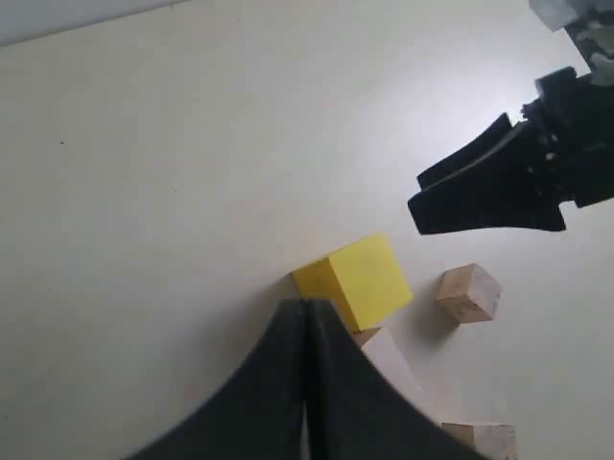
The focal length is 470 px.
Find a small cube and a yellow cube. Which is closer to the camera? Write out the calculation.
Small cube: at (467, 292), depth: about 43.7 cm
Yellow cube: at (361, 277), depth: about 35.4 cm
Comparison: 35.4 < 43.7
Answer: yellow cube
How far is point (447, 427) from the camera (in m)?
0.404
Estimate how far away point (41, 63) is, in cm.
34.7
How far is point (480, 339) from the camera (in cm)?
48.3
